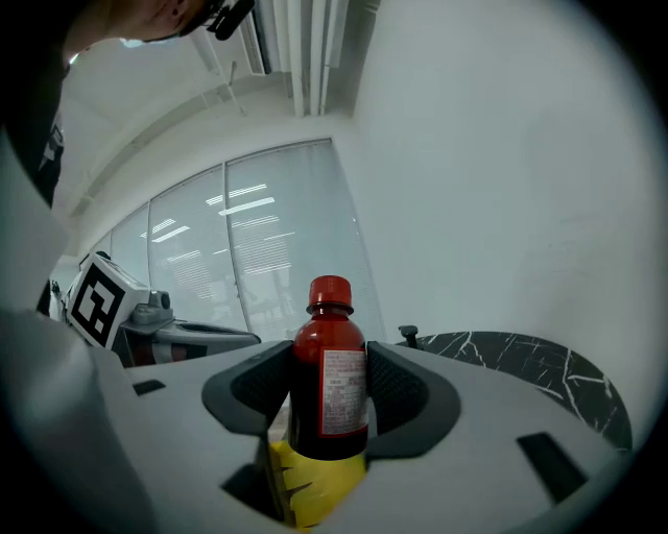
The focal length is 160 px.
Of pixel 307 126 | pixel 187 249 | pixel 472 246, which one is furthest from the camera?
pixel 307 126

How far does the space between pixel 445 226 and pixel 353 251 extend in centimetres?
72.5

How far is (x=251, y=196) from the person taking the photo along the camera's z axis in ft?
4.138

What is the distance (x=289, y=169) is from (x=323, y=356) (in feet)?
5.210

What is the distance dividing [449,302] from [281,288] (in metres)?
1.168

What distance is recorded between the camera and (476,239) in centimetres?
53.8

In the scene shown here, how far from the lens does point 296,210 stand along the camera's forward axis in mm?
1282

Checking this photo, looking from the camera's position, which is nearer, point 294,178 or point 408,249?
point 408,249

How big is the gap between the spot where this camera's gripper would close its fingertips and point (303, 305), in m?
1.191

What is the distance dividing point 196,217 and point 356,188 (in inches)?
60.83

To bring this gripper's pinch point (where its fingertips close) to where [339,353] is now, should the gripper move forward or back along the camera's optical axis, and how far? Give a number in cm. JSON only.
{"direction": "back", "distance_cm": 2.6}

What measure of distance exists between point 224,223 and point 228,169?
593mm

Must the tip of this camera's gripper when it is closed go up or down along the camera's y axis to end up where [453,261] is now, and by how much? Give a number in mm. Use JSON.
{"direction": "up", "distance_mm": 70}

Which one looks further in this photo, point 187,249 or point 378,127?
point 187,249

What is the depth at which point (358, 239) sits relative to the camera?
130.3cm

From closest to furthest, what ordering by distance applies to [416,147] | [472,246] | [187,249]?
[472,246] → [416,147] → [187,249]

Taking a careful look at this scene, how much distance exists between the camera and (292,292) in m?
1.240

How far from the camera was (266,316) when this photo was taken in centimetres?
121.3

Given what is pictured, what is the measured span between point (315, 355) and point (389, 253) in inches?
51.59

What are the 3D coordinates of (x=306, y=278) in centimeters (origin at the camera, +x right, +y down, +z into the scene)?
(-22.4, 11.6, 125.4)

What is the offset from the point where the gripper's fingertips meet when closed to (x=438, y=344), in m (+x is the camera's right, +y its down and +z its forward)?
(0.415, 0.260, 0.404)

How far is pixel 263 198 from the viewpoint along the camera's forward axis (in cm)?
126.8

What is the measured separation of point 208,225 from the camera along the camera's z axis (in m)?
1.212

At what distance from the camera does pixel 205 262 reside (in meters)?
1.197

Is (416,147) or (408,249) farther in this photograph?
(408,249)

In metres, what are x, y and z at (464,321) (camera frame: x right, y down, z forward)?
(0.649, 0.284, 0.625)

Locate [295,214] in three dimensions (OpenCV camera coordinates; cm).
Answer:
(-32.4, -42.6, 127.9)
